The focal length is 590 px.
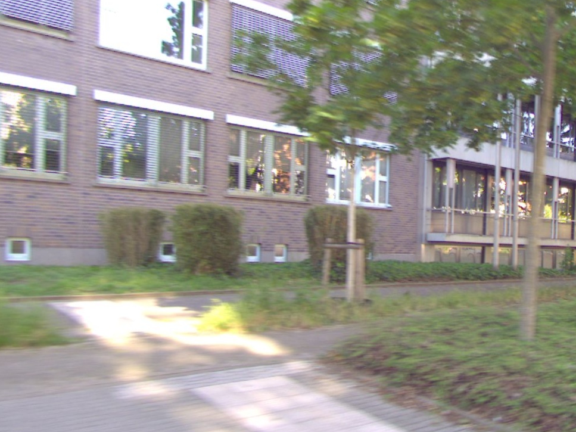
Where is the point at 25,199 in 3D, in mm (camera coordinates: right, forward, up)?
(-6369, 16009, 353)

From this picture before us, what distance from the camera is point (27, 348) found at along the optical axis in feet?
22.0

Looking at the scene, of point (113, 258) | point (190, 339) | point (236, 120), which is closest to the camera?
point (190, 339)

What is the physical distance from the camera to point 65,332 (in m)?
7.49

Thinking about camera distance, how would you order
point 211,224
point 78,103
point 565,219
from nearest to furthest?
point 211,224, point 78,103, point 565,219

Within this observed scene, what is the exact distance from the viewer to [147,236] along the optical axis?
15307 mm

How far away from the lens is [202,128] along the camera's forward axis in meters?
18.6

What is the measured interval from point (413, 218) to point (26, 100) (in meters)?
13.5

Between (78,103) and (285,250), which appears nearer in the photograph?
(78,103)

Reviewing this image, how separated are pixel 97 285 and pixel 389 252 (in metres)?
13.1

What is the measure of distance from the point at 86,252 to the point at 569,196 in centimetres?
2382

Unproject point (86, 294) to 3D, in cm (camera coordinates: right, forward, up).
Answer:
(-338, 1081, -130)

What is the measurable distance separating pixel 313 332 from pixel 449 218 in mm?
15895

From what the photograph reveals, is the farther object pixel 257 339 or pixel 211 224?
pixel 211 224

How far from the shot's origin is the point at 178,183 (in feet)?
59.6

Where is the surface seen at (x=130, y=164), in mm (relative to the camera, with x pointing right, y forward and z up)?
(-4291, 17542, 1351)

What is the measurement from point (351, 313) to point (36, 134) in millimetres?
10506

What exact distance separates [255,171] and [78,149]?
8784 mm

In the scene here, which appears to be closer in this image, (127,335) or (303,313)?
(127,335)

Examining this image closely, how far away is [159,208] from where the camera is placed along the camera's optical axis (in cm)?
1550

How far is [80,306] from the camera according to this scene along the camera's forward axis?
32.0 feet

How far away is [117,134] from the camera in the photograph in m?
17.3

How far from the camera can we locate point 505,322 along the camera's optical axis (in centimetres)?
636
